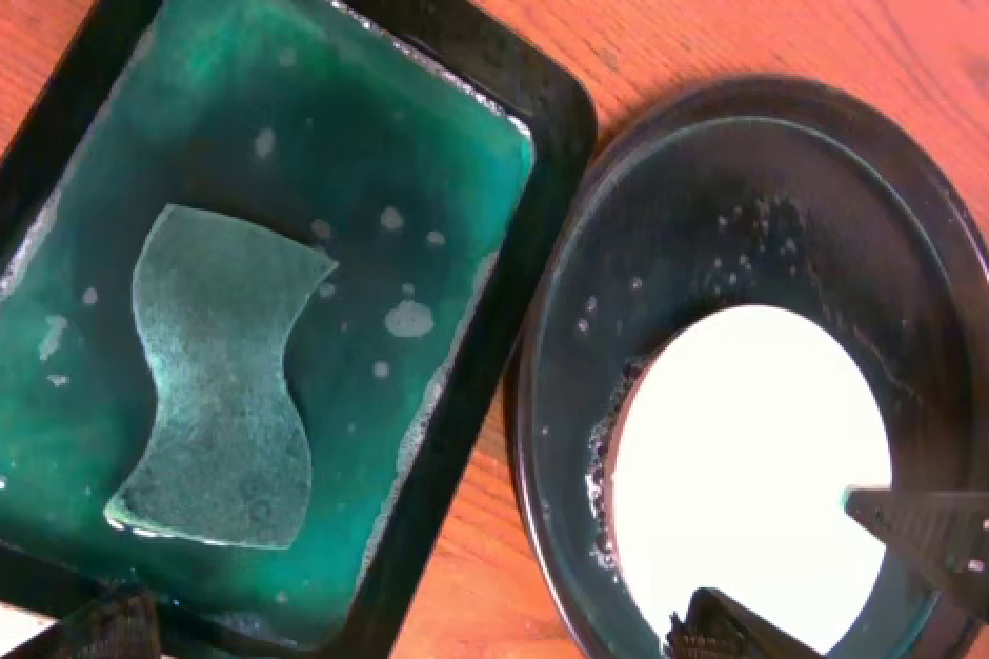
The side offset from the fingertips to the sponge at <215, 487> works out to 3.1 inches left.
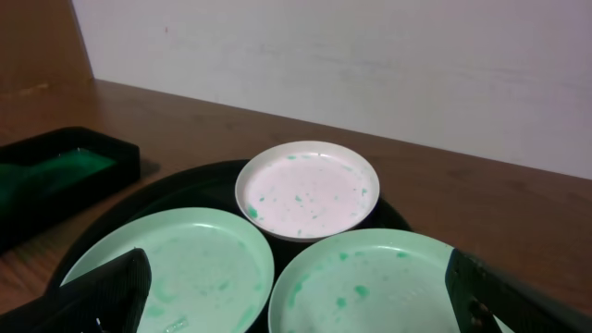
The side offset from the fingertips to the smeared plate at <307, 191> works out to 0.7 inches right.
